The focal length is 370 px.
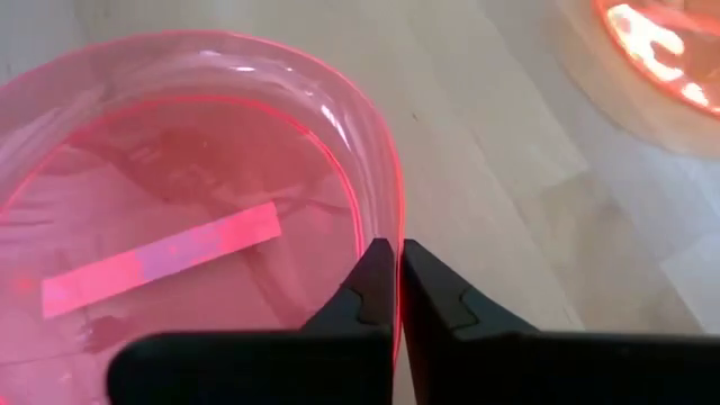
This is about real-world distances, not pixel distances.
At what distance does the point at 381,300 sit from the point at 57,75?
15.1cm

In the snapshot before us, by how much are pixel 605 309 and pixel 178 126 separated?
6.94 inches

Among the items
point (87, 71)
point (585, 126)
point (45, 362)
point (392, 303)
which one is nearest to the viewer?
point (392, 303)

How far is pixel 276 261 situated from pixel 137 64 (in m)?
0.096

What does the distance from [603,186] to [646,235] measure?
2.6 cm

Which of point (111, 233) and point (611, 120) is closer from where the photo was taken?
point (111, 233)

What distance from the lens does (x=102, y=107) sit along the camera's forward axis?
0.443 ft

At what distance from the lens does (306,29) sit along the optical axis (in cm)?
16.4

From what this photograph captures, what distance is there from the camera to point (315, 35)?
0.164 metres

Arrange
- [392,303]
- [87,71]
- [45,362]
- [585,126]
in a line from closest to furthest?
[392,303] < [45,362] < [87,71] < [585,126]

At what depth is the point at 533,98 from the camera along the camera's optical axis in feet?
0.562

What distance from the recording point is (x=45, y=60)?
0.454 feet

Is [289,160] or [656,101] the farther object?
[656,101]

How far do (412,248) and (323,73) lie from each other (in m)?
0.092

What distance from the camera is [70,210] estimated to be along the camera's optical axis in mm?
121

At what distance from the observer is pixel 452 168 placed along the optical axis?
0.150 m

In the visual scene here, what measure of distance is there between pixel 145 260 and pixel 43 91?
0.253ft

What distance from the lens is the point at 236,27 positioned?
0.158m

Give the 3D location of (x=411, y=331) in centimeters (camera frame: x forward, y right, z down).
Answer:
(8.7, 1.2, 3.0)

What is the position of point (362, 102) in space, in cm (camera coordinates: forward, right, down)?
(15.4, 0.1, -4.2)

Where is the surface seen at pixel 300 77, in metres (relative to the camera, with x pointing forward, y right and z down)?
(0.152, -0.025, -0.053)

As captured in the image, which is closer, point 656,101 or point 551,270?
point 551,270

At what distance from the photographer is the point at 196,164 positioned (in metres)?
0.132
